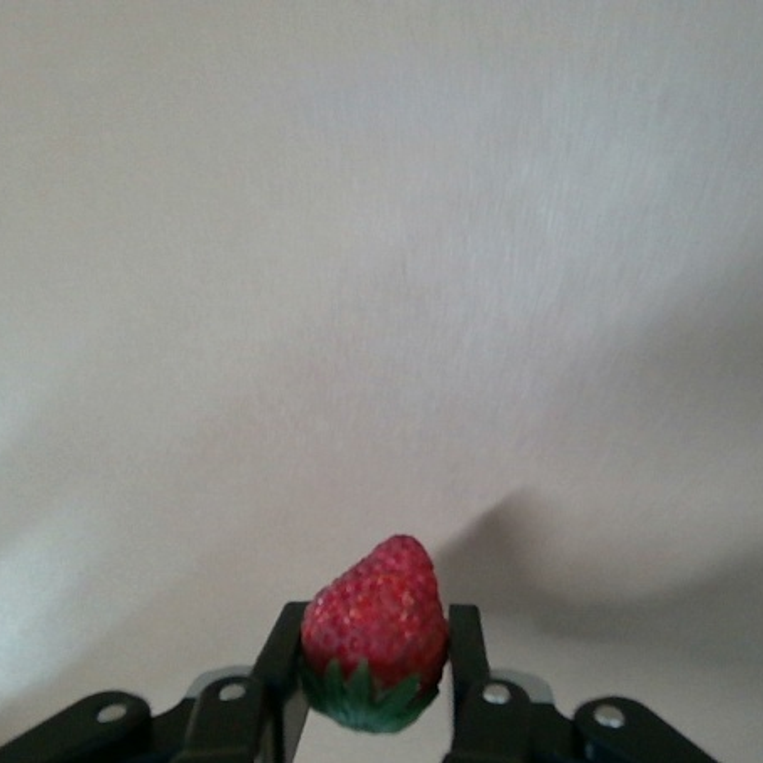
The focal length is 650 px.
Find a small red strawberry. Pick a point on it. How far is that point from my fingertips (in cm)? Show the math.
Where the fingertips would meet: pixel (383, 642), depth ≈ 16.4 cm
Small red strawberry: pixel (375, 626), depth ≈ 13.4 cm
Ahead = object depth - fingertip depth = 13.4 - 16.4 = -3.0 cm
Right of the fingertips ≈ 0.0 cm
Down from the fingertips ≈ -1.4 cm
Distance = √(ahead² + right² + down²) = √((-3.0)² + 0.0² + (-1.4)²) = 3.3 cm
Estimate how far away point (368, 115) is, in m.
0.170
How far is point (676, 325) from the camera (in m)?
0.148
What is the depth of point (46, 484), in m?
0.262
